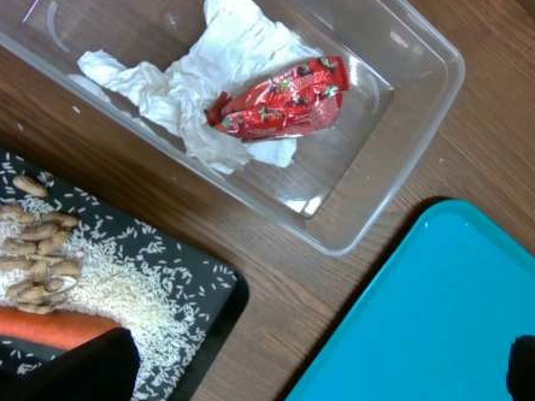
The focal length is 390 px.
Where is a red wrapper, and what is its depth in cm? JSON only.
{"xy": [281, 101], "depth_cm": 30.5}
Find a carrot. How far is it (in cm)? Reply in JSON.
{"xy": [10, 325], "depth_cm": 31.3}
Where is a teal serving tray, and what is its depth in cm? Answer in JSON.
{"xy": [466, 319], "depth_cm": 43.8}
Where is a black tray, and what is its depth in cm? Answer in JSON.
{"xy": [201, 293], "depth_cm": 36.2}
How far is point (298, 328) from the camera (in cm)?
39.3
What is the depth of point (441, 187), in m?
0.414
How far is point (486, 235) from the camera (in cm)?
42.7
